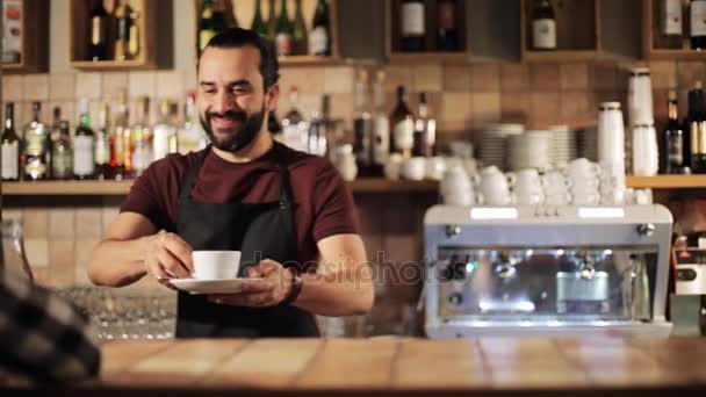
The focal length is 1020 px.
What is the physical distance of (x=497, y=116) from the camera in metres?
4.07

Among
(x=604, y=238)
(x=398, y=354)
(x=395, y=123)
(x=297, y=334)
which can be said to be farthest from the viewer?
(x=395, y=123)

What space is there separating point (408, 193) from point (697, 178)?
110 cm

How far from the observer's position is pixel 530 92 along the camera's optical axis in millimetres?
4070

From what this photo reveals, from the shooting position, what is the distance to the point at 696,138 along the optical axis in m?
3.86

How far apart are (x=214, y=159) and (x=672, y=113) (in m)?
2.24

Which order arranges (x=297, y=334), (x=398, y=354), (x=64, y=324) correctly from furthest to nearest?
(x=297, y=334), (x=398, y=354), (x=64, y=324)

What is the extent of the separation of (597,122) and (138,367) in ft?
9.37

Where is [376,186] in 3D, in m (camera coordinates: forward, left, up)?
(3.75, -0.09, 0.04)

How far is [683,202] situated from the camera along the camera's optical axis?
3982mm

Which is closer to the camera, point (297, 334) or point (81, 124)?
point (297, 334)

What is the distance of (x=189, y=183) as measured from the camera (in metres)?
2.46

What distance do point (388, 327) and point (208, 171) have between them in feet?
5.19

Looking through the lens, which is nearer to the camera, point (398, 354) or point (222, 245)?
point (398, 354)

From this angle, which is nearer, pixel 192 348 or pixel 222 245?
pixel 192 348

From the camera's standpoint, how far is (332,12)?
3836 mm

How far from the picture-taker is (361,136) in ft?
13.0

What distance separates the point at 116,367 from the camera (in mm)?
1271

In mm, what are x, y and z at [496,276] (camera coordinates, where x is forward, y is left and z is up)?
(3396, -477, -261)

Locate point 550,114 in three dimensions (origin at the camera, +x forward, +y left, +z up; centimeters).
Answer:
(408, -79, 34)

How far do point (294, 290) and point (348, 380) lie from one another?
2.93 feet

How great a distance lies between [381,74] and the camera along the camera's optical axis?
402 cm

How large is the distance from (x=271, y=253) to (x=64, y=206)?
7.00 feet
